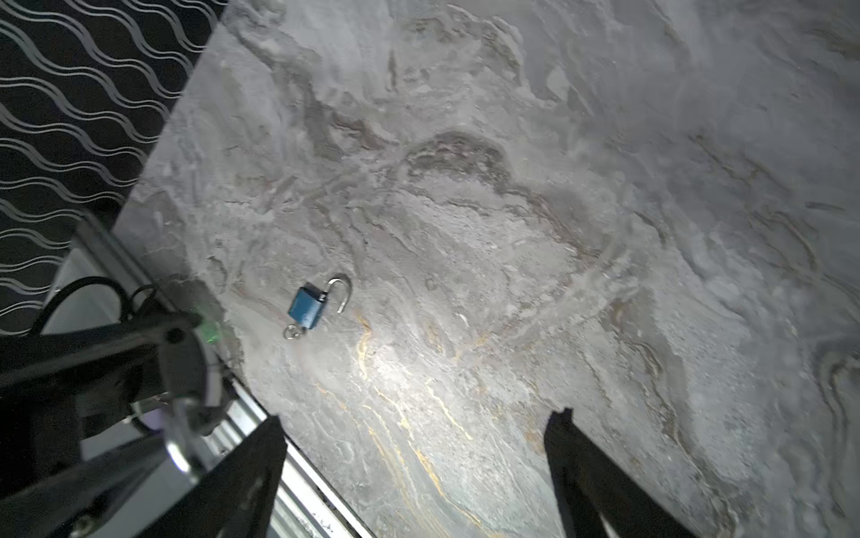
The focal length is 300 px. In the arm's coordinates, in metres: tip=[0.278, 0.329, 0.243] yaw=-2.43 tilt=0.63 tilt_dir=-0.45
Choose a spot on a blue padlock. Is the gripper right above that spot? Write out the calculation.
Blue padlock: at (309, 303)
Going straight down, the gripper lands at: (473, 335)
Offset right in the picture ≈ -0.190 m
Offset up in the picture ≈ 0.032 m
Picture right, in the arm's axes = (cos(yaw), sin(yaw)) = (cos(-2.43), sin(-2.43)) = (-0.757, -0.653)
Picture up, in the arm's axes = (-sin(yaw), cos(yaw)) = (0.653, -0.757)
Move = offset right × picture right + offset up × picture up = -0.190 × (-0.757, -0.653) + 0.032 × (0.653, -0.757) = (0.165, 0.100) m
New position = tip + move = (0.278, 0.329) + (0.165, 0.100) = (0.443, 0.429) m
Length of the move = √(0.165² + 0.100²) = 0.193 m
Lined up (within 0.02 m)? 0.193 ≥ 0.02, so no
